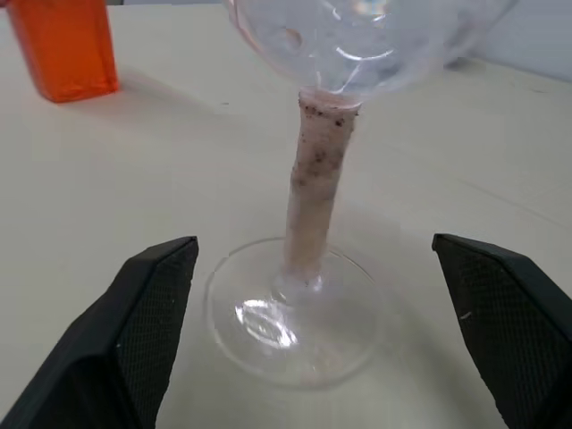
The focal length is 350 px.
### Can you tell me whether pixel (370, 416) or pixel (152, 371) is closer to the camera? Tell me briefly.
Pixel (152, 371) is closer.

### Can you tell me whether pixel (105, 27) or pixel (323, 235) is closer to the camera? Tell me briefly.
Pixel (323, 235) is closer.

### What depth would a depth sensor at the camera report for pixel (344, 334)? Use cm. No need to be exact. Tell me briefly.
12cm.

